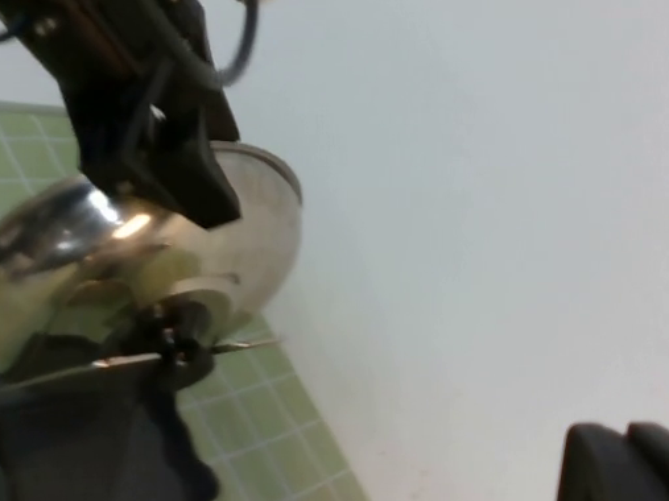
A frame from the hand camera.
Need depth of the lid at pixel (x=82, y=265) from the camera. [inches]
15.2
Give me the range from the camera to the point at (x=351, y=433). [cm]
66.8
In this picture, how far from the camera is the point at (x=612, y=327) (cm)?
51.7
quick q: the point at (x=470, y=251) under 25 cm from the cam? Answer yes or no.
no
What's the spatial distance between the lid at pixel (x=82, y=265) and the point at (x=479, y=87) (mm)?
312
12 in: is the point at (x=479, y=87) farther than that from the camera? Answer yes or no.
yes
